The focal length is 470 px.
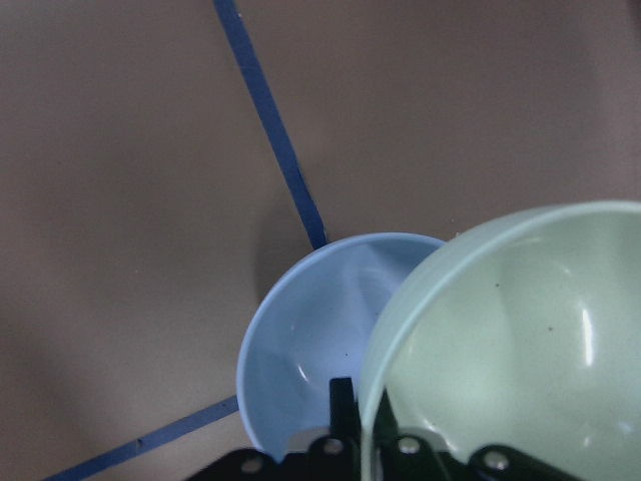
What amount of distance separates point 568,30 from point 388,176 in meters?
0.125

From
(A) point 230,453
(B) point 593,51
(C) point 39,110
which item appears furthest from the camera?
(B) point 593,51

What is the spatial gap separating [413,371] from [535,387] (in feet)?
0.156

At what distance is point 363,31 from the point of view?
0.779ft

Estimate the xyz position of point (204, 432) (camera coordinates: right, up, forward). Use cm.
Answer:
(-7.0, -11.3, 27.5)

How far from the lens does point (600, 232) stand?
0.164 m

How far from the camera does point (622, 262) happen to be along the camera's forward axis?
0.165 meters

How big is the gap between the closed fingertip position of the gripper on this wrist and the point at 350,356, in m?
0.102

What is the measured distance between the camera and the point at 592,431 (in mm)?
170

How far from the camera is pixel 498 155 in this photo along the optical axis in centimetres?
26.1

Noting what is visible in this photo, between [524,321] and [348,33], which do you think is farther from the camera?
[348,33]

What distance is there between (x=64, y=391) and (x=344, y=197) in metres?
0.189

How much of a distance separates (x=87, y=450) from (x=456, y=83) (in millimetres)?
292

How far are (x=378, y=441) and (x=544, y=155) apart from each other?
0.680ft

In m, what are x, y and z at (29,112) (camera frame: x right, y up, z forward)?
(-0.142, 0.062, 0.225)

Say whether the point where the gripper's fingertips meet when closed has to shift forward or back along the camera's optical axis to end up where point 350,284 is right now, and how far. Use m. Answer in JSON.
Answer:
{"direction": "forward", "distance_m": 0.089}

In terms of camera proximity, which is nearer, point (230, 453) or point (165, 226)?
point (230, 453)

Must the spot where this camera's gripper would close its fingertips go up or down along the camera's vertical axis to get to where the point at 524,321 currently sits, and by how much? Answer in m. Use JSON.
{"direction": "up", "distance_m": 0.028}

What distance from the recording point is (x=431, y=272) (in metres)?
0.154

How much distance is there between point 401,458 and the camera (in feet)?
0.357

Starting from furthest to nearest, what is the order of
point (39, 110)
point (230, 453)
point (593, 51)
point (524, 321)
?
point (593, 51), point (39, 110), point (524, 321), point (230, 453)

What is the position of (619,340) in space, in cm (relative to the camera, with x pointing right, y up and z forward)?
(10.9, -3.7, 17.1)

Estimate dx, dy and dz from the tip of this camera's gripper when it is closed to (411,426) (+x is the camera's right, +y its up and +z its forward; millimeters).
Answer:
(21, -11, 12)

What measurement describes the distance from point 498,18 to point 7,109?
252 mm

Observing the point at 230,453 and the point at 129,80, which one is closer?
the point at 230,453

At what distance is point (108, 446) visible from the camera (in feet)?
0.882

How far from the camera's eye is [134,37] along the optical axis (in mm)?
224
